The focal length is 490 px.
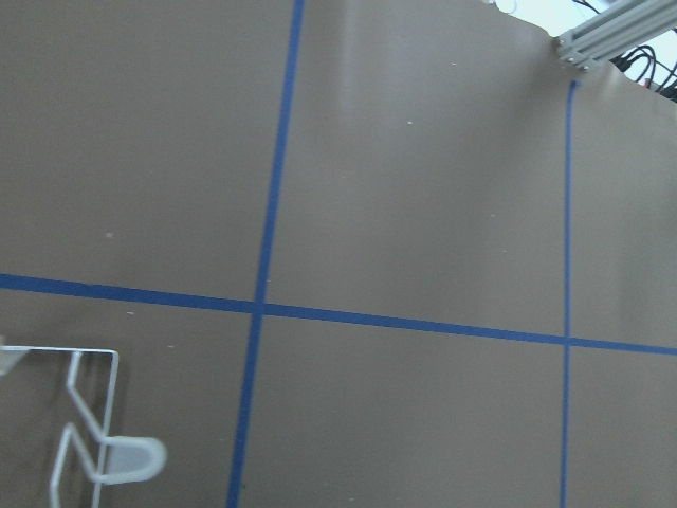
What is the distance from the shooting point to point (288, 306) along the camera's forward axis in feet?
1.434

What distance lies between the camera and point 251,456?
406 mm

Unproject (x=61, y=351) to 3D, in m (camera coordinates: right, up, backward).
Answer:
(-0.198, -0.068, -0.350)

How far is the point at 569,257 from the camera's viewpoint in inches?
24.46

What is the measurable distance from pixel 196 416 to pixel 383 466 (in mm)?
186

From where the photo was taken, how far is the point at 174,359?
387mm

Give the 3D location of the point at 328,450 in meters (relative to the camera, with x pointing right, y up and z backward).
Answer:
(-0.009, -0.173, -0.439)

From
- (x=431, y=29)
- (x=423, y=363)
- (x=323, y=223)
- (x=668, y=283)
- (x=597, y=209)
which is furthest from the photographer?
(x=668, y=283)

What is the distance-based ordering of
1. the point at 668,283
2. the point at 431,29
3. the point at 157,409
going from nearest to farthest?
1. the point at 157,409
2. the point at 431,29
3. the point at 668,283

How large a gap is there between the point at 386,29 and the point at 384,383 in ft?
1.213

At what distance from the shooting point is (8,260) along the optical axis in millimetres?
343

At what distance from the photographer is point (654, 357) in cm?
68.3

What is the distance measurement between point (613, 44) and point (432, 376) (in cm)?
47.8

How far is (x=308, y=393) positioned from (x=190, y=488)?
0.391 ft

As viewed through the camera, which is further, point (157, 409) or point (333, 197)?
point (333, 197)

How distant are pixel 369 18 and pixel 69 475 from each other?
0.492 meters

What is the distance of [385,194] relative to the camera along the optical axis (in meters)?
0.500

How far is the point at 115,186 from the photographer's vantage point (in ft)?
1.252

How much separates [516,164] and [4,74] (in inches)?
20.41

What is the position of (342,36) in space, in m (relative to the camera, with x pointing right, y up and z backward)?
(0.004, 0.223, -0.498)

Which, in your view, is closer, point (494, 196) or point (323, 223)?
point (323, 223)

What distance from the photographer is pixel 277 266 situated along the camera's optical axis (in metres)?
0.436

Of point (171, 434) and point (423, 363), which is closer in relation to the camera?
point (171, 434)
